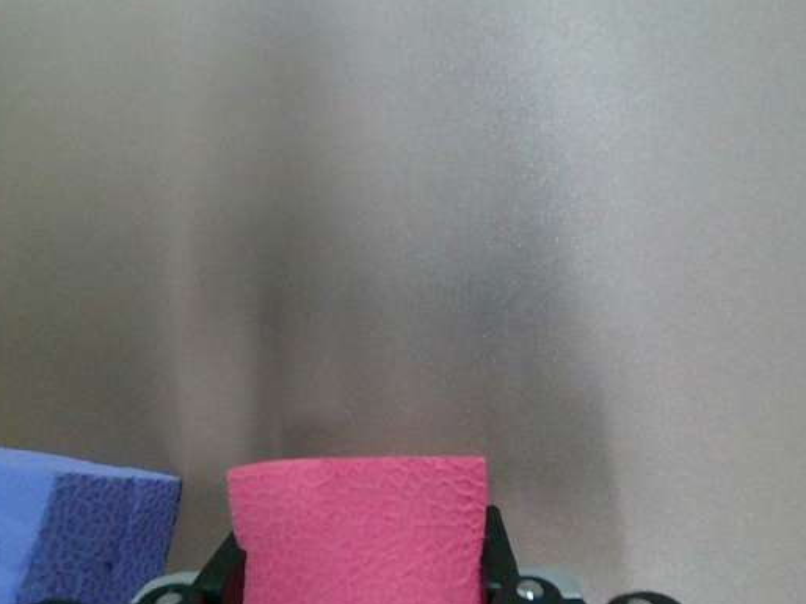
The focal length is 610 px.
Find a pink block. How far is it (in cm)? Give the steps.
Pixel: (364, 546)
Edges: (246, 572), (479, 572)
Size in the image = 479 - 246 = 233 px
Real size ≈ 5.0 cm
Distance = focal length * real size / size in the image = 610 * 5.0 / 233 = 13.1 cm
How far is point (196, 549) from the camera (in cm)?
19.1
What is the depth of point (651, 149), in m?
0.207
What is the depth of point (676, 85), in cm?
21.3
